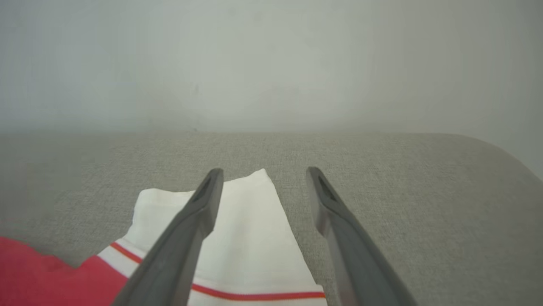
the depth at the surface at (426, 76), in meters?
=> about 0.34 metres
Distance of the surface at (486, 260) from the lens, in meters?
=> about 0.15 metres
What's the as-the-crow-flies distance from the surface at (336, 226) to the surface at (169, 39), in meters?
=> about 0.38 metres
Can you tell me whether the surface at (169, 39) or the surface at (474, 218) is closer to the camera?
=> the surface at (474, 218)
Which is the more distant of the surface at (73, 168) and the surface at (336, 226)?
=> the surface at (73, 168)
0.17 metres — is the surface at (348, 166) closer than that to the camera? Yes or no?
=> no
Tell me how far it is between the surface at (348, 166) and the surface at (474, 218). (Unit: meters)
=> about 0.12 metres
